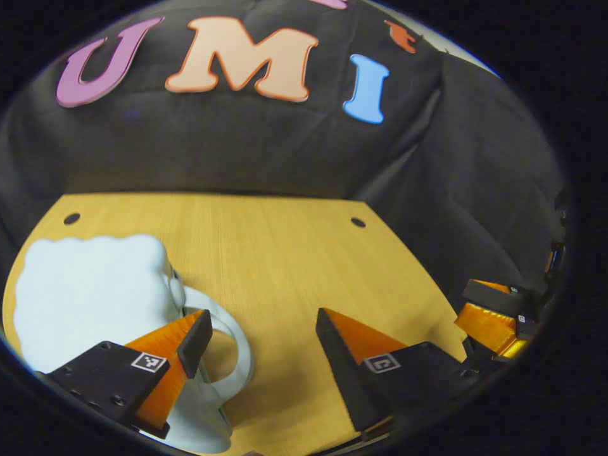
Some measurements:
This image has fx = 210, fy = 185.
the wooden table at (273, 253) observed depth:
421 millimeters.
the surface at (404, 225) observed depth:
835 millimeters.
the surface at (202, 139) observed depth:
406 millimeters.
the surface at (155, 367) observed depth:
47 millimeters.
